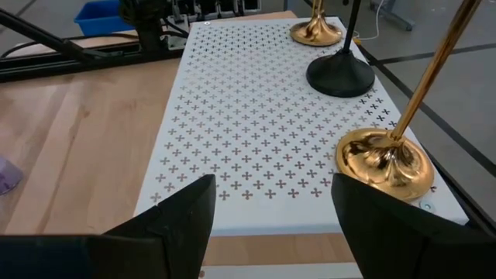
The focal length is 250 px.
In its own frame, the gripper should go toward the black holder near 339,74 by 0.08 m to the right and 0.03 m up.
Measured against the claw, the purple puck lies left.
